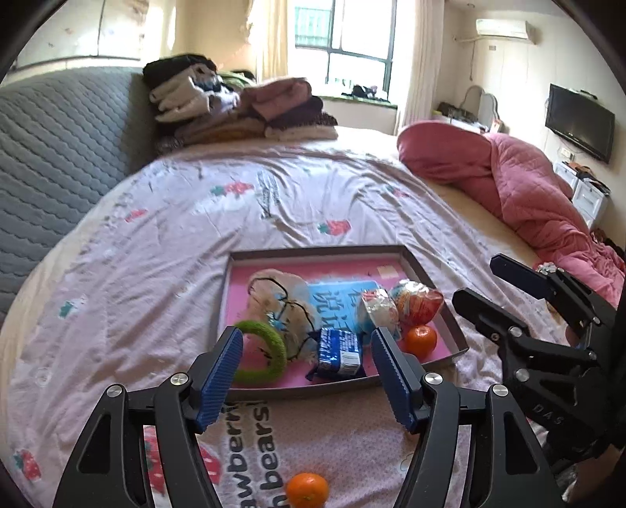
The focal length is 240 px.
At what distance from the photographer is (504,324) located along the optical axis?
99 mm

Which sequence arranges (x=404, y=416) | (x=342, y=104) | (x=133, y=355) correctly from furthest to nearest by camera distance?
(x=342, y=104) > (x=133, y=355) > (x=404, y=416)

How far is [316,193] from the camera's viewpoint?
59.1 cm

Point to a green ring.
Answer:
(270,344)

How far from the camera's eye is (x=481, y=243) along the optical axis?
48.2 centimetres

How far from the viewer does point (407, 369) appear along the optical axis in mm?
83

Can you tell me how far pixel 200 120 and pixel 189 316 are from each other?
1.128 m

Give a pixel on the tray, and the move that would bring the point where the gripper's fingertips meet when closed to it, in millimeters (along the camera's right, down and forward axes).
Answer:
(250,254), offset (-93, -56, 247)

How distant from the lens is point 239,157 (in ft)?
2.579

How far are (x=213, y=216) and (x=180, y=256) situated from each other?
0.137m

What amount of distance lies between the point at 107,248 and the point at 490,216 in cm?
107.9

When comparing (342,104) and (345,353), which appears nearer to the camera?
(345,353)

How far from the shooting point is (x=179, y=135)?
3.289ft

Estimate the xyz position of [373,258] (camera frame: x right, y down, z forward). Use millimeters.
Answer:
(113, -16, 411)

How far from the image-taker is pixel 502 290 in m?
0.353

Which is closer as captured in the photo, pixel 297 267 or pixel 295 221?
pixel 297 267

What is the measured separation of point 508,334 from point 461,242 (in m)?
0.469

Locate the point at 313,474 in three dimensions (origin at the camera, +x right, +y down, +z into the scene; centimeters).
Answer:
(0.4, 18.8, 15.9)

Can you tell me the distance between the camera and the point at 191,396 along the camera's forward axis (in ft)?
0.229
